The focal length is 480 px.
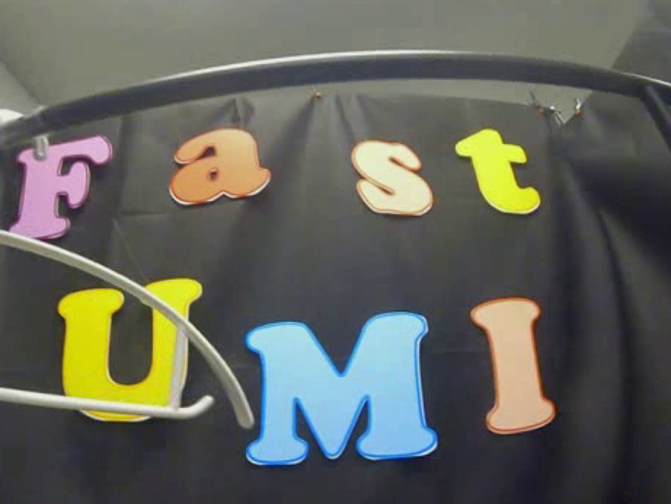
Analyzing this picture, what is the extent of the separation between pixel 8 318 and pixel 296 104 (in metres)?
0.902

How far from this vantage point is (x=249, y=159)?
1.048 meters

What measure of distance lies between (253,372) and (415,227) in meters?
0.473

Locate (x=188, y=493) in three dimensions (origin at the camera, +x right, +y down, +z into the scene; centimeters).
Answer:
(-21.5, 44.7, 64.6)

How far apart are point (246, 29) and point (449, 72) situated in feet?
8.151

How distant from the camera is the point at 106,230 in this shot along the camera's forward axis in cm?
91.8

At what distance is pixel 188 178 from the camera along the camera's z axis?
100.8cm

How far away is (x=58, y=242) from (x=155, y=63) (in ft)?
6.434

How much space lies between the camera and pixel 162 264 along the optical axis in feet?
2.907

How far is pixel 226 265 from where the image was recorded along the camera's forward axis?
898mm

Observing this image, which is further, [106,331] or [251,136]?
[251,136]

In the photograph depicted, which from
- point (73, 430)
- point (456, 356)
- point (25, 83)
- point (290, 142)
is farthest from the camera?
point (25, 83)

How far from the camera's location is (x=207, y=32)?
7.499 ft

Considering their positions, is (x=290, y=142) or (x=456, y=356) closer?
(x=456, y=356)

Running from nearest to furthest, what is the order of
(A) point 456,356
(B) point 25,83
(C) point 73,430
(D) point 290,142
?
(C) point 73,430
(A) point 456,356
(D) point 290,142
(B) point 25,83

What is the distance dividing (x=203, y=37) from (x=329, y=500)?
8.241ft

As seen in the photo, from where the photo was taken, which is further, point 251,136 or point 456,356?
point 251,136

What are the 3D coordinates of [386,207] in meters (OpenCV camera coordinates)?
(0.113, -0.107, 1.007)

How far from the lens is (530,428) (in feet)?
2.592

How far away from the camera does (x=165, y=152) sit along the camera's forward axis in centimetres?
104.8

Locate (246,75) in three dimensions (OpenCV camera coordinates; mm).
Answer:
(-36, -102, 222)

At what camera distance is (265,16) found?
226.2 cm

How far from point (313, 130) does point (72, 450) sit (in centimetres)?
95.0
